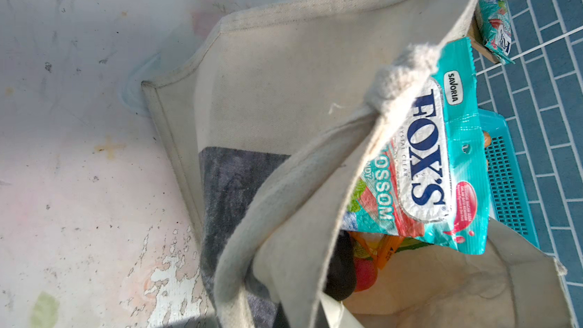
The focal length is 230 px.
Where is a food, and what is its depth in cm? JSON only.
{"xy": [492, 12], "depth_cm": 43.9}
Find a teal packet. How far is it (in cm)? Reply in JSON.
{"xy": [422, 190], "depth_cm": 14.9}
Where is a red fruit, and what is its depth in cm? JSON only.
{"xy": [364, 266], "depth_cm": 24.6}
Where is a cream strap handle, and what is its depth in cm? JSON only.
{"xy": [399, 88], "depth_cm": 6.8}
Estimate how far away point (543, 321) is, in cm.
17.6
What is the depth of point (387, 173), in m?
0.15
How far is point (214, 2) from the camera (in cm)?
33.8
